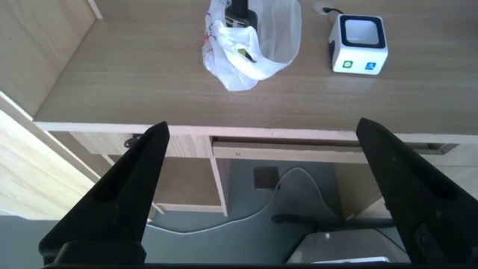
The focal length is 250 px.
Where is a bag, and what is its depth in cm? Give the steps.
Location: (271, 45)
Edges: (203, 45), (299, 45)
Apparent size = 299 − 203 = 96 px
Actual size ≈ 19.6 cm
Distance = focal length × actual size / apparent size = 250 × 19.6 / 96 = 51.0 cm
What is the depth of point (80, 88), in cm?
48.1
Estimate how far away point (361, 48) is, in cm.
46.9
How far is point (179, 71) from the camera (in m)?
0.510
